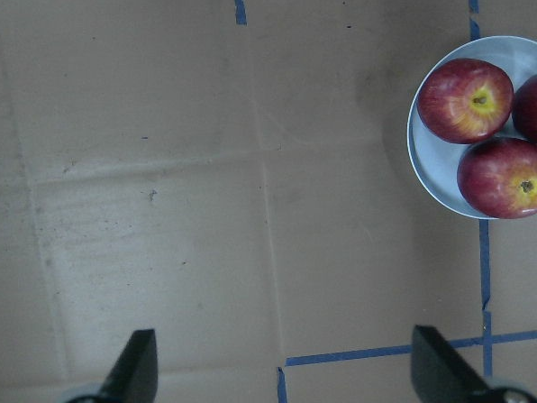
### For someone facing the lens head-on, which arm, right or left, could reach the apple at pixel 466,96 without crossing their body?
left

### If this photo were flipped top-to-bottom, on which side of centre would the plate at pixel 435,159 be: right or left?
right

